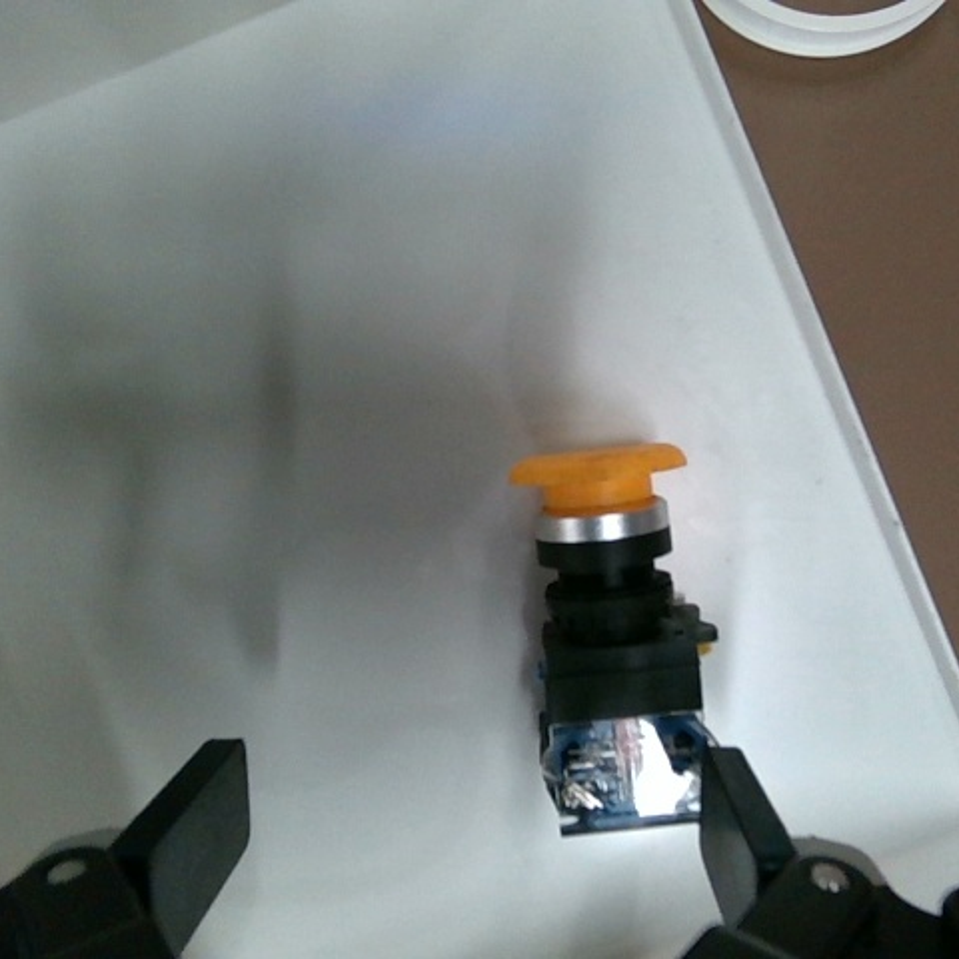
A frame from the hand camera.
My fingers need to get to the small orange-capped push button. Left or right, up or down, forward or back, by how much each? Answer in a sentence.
Your fingertips get to the small orange-capped push button if you move the hand 2.3 centimetres right, 6.0 centimetres up and 0.7 centimetres forward.

